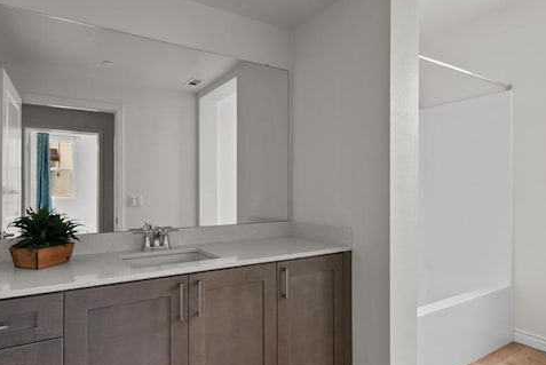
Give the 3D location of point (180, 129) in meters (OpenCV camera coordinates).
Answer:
(-0.57, -0.32, 2.12)

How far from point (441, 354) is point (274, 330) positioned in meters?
1.17

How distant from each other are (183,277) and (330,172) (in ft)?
3.64

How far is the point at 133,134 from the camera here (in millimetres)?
1943

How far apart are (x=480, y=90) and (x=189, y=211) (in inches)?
97.2

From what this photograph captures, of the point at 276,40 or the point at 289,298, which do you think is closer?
the point at 289,298

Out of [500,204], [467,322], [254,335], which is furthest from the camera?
[500,204]

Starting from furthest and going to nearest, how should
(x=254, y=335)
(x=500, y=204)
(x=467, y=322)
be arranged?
(x=500, y=204) > (x=467, y=322) > (x=254, y=335)

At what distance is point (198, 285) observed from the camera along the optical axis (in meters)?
1.47

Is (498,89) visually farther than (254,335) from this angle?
Yes

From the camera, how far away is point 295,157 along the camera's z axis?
2.45m

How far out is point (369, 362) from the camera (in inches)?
73.7

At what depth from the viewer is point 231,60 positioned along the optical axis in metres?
2.26

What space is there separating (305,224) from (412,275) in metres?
0.72

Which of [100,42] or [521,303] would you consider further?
[521,303]

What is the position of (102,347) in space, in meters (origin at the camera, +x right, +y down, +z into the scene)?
(-0.63, 0.61, 1.24)

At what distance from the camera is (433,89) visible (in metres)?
3.25

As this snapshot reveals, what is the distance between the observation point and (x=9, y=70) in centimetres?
160

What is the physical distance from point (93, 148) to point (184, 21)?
3.00 feet

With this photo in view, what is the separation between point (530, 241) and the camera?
2.72 meters

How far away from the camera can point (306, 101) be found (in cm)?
236

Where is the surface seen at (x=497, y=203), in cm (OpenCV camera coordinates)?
(173, 16, 285)

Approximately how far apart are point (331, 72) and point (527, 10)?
5.61 feet
